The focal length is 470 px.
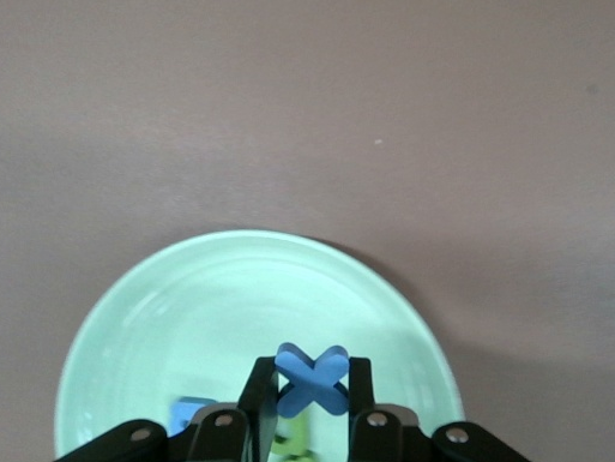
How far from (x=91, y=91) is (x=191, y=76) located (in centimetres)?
5.9

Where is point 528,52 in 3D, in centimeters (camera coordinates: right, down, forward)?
(11.2, -9.1, 22.6)

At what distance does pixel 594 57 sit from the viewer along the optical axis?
22.1 cm

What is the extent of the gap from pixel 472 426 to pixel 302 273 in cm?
13.7

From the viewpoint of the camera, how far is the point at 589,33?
0.725ft

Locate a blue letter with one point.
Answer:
[191, 413]

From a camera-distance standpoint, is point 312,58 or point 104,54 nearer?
point 312,58

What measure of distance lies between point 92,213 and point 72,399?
0.099 m

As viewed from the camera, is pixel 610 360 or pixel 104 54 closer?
pixel 610 360

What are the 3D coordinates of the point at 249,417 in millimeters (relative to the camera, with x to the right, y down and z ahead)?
(-15, 50, 126)

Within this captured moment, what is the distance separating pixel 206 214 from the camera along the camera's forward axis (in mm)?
257

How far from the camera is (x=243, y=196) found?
0.831 ft

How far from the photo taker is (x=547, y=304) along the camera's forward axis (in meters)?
0.225

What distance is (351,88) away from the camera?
243mm

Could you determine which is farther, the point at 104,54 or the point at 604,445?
the point at 104,54

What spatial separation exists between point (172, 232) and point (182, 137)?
0.172ft

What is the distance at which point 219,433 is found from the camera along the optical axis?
0.114 m

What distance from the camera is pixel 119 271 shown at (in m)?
0.266
